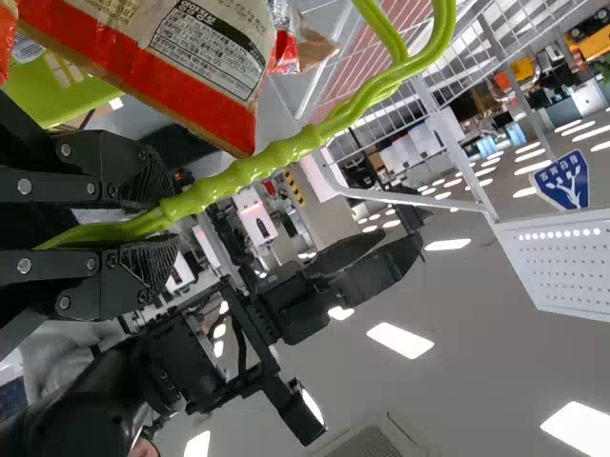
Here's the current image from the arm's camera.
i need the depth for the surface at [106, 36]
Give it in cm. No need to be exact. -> 17 centimeters
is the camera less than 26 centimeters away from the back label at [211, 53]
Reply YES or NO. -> YES
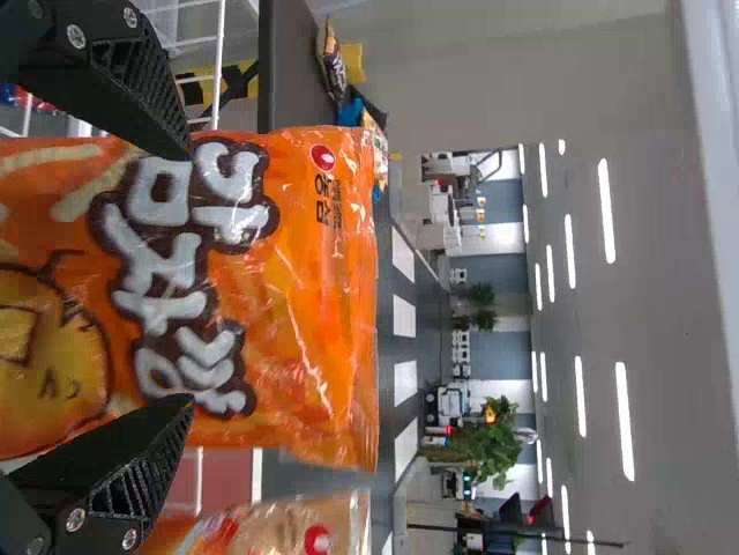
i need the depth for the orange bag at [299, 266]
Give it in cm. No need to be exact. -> 19 centimeters
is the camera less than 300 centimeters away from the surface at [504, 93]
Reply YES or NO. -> YES
